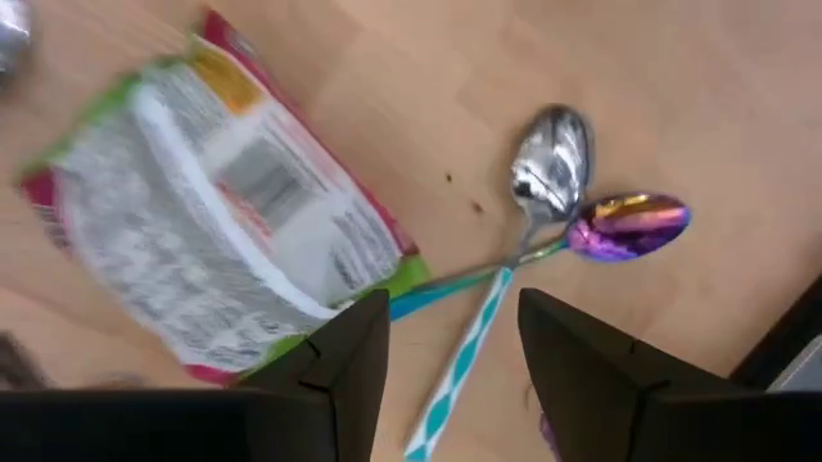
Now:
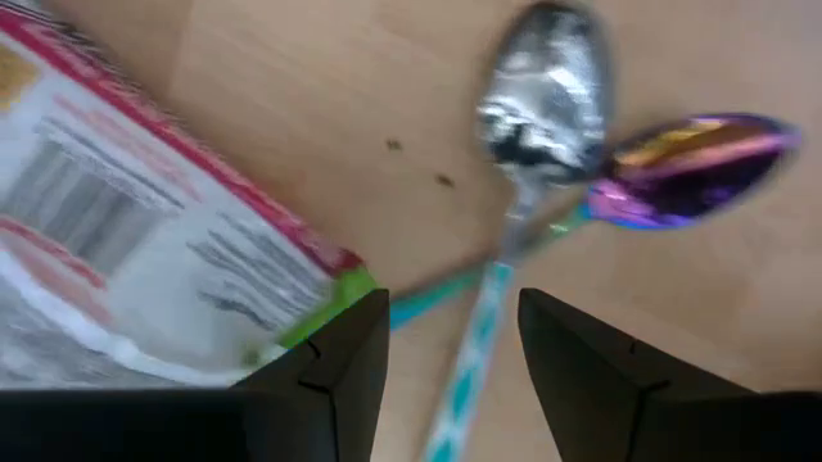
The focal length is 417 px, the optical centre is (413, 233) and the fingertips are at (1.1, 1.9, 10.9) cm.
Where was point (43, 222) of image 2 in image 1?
[243, 186]
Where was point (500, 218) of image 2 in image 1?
[509, 237]
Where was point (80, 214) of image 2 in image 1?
[265, 186]
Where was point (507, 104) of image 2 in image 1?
[527, 165]
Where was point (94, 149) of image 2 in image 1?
[284, 146]
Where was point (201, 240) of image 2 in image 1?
[339, 215]
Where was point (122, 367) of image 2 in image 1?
[271, 290]
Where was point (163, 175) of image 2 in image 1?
[321, 169]
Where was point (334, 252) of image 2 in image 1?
[408, 241]
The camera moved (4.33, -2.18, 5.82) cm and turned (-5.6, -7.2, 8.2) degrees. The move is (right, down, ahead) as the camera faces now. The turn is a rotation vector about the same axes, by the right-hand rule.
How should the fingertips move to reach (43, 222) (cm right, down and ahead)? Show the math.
Match in image 1: (243, 186)
Lens distortion: small
Without the rotation = (243, 186) rotated by (5.6, 7.2, -8.2) degrees = (292, 168)
Shift in x = 292 - 43 = 249 px
Pixels from centre = 292 - 413 = -121 px
Depth = (focal length · move right - pixels from centre · move ahead) / shift = (417 · 4.33 - (-121) · 5.82) / 249 = (1805.61 - (-704.22)) / 249 = 2509.83 / 249 = 10.1 cm
Right of the camera = (x - centre x) · depth / focal length = (43 - 413) · 10.1 / 417 = -9.0 cm
Down from the camera = (y - centre y) · depth / focal length = (222 - 233) · 10.1 / 417 = -0.3 cm
From the fingertips = (right, down, depth) - fingertips = (-9.0, -0.3, 10.1) - (1.1, 1.9, 10.9) = (-10.1, -2.2, -0.8) cm
Between the fingers? no
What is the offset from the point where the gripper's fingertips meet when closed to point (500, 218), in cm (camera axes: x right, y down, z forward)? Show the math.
Match in image 1: (509, 237)
Lens distortion: small
Without the rotation = (509, 237) rotated by (5.6, 7.2, -8.2) degrees = (563, 177)
Shift in x = 563 - 500 = 63 px
Pixels from centre = 563 - 413 = 150 px
Depth = (focal length · move right - pixels from centre · move ahead) / shift = (417 · 4.33 - 150 · 5.82) / 63 = (1805.61 - 873) / 63 = 932.61 / 63 = 14.8 cm
Right of the camera = (x - centre x) · depth / focal length = (500 - 413) · 14.8 / 417 = 3.1 cm
Down from the camera = (y - centre y) · depth / focal length = (218 - 233) · 14.8 / 417 = -0.5 cm
From the fingertips = (right, down, depth) - fingertips = (3.1, -0.5, 14.8) - (1.1, 1.9, 10.9) = (2.0, -2.4, 3.9) cm
Between the fingers? no
